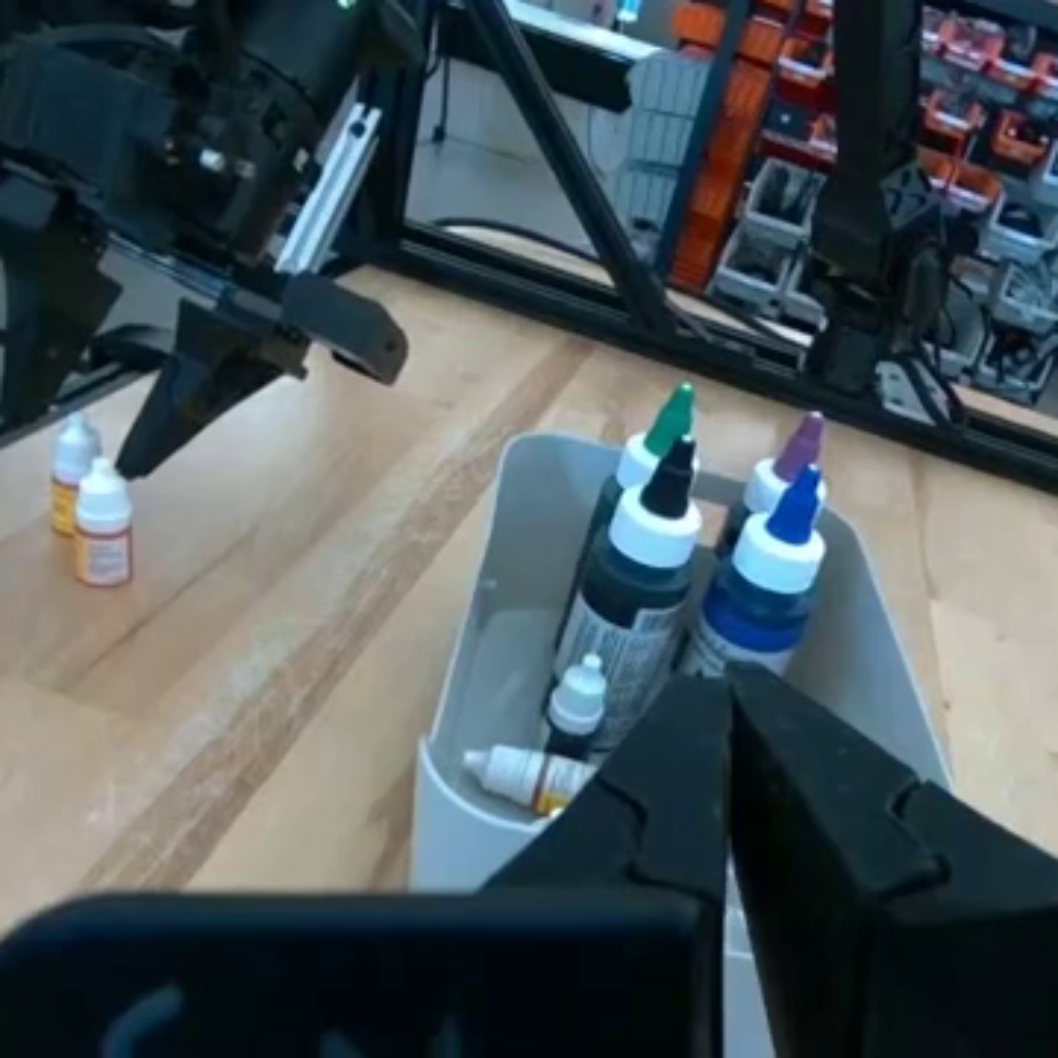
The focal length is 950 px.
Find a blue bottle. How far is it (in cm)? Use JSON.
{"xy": [759, 601], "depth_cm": 30.2}
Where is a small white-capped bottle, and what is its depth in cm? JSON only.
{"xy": [101, 553], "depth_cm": 33.6}
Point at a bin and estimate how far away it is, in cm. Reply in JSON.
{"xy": [850, 674], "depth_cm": 32.1}
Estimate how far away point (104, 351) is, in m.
0.488
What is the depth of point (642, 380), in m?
0.645
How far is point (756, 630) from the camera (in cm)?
30.6
